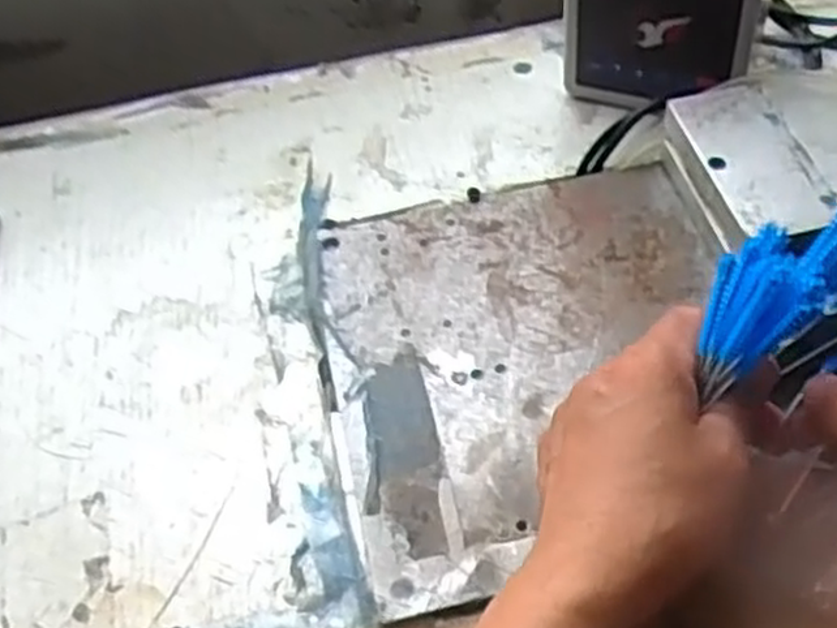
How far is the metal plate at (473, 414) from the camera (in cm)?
45.3
